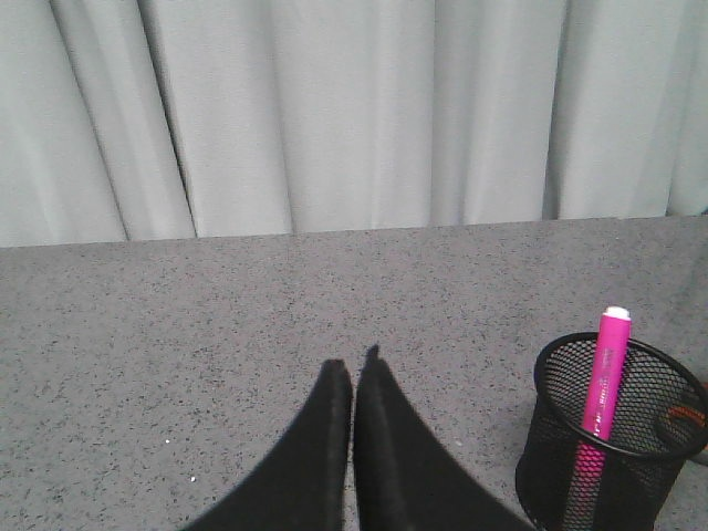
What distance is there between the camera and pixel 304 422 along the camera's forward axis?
8.5 cm

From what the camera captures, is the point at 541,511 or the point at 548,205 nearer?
the point at 541,511

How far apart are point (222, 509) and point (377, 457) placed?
0.075ft

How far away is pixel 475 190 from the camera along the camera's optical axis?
61.3 cm

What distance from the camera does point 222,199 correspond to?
578 millimetres

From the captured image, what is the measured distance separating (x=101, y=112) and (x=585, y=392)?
0.48 metres

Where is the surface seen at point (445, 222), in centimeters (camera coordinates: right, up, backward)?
(10.7, 2.5, -64.7)

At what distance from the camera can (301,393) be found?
0.41 m

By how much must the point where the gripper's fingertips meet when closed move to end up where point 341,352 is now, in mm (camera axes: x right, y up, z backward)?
(-11, -57, -335)

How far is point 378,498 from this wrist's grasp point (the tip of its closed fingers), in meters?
0.05

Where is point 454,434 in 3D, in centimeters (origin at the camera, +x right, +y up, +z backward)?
(6.9, -13.3, -38.3)

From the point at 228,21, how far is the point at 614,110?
39.9cm

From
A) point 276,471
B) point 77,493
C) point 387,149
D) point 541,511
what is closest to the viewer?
point 276,471

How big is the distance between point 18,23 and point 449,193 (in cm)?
44.6

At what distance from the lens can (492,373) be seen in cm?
43.2

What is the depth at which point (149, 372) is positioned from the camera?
431mm

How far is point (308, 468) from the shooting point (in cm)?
7.3

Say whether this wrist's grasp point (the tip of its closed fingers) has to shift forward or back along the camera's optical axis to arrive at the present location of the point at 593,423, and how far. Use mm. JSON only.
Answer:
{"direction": "forward", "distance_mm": 193}

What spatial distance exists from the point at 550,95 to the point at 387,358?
32.9 cm

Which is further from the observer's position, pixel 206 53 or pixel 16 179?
pixel 16 179

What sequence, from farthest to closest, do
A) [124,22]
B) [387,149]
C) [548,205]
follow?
[548,205]
[387,149]
[124,22]

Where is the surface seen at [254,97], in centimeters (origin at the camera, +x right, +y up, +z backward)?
(-9.6, 14.0, -52.6)

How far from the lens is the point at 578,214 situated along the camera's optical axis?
646 millimetres

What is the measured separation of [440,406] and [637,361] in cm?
14.1

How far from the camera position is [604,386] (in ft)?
1.01

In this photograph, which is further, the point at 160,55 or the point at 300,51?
the point at 300,51

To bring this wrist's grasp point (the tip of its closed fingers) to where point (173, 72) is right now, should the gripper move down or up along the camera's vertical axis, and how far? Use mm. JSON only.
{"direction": "up", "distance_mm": 189}
